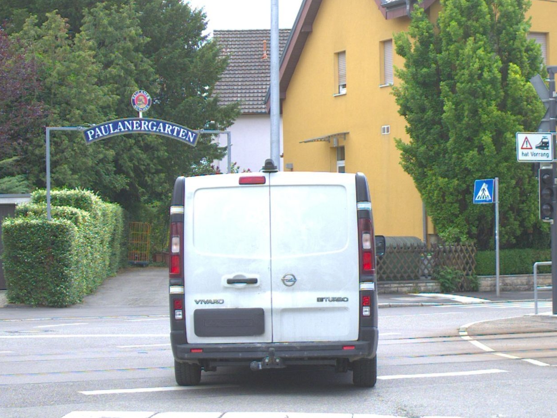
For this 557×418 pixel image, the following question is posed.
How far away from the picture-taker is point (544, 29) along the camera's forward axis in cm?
4006

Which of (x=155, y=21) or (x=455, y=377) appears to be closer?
(x=455, y=377)

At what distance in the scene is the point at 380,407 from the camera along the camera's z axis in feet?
41.9

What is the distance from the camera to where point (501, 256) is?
40.4 m

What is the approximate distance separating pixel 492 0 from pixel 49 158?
14.8 meters

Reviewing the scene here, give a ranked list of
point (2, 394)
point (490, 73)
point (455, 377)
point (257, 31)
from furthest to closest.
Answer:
point (257, 31)
point (490, 73)
point (455, 377)
point (2, 394)

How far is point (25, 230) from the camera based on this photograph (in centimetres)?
3380

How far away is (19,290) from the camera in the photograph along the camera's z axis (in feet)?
128

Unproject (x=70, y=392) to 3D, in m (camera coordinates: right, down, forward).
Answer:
(-1.86, 1.63, 13.65)

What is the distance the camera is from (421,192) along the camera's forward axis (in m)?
43.1

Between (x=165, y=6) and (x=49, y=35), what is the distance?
6.14 meters

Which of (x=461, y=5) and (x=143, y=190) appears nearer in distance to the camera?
(x=461, y=5)

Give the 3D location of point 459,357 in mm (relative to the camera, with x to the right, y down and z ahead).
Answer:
(2156, 1759, 18292)

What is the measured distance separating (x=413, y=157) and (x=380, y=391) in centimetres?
3030

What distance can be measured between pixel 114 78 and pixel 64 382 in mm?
35327

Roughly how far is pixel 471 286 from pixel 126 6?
58.7 feet

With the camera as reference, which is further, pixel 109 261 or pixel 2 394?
pixel 109 261

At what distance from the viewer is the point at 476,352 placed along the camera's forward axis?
62.2ft

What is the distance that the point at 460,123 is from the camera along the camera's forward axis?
1576 inches

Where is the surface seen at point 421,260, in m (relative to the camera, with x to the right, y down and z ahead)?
(3.65, 1.31, 39.30)

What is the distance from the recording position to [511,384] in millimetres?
14599

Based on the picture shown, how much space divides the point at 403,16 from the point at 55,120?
11163 millimetres

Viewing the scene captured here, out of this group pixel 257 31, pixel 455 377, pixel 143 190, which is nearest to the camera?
pixel 455 377
